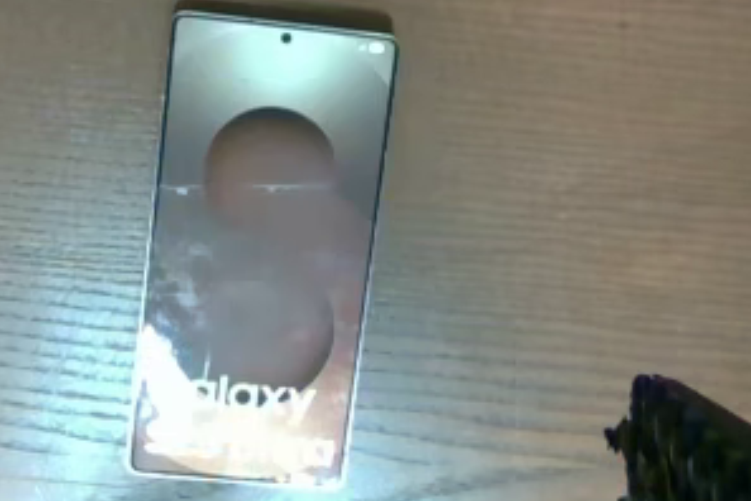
Prompt: The phone width? (Unit: m)
Response: 0.077

Prompt: What is the real-world size of the phone at its longest? (Unit: m)
Response: 0.165

